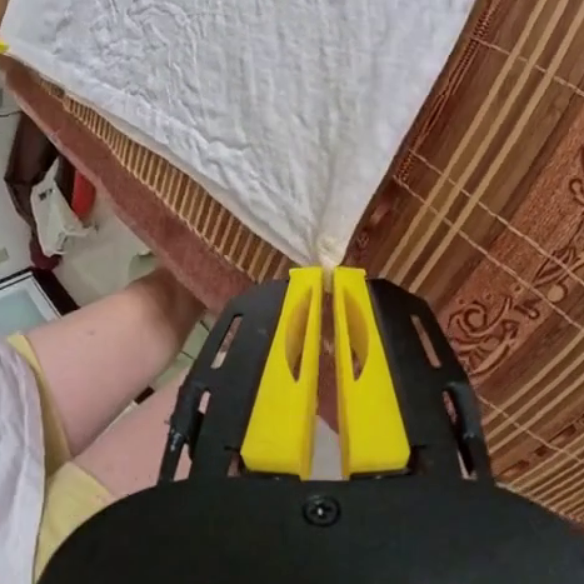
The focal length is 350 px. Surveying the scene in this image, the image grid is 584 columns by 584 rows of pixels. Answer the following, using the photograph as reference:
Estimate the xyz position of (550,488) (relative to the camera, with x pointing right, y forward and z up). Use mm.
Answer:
(203, 217, -173)

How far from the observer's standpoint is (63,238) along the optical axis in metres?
1.516

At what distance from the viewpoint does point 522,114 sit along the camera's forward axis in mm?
139

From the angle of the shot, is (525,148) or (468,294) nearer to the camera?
(525,148)

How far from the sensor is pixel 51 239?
4.964 feet

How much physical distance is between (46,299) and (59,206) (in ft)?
2.703

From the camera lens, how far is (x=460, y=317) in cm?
20.3

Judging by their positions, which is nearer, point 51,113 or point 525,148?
point 525,148

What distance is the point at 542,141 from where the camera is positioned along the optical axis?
0.455 ft

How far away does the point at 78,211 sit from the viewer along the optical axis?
139.0cm

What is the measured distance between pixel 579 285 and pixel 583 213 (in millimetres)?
42

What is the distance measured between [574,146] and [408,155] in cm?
9.3

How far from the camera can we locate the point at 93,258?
60.74 inches

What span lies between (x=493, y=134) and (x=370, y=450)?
0.169m

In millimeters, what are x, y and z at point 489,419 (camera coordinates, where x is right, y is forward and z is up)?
(137, 220, -96)

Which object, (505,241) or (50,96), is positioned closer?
(505,241)

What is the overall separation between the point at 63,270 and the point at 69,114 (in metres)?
1.807

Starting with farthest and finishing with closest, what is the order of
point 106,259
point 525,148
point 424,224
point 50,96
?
point 106,259
point 50,96
point 424,224
point 525,148

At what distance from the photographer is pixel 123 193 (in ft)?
1.067

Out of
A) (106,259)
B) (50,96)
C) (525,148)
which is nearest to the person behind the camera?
(525,148)

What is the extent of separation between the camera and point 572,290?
0.157 m

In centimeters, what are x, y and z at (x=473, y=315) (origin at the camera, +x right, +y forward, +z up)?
(11.0, 19.8, -1.7)
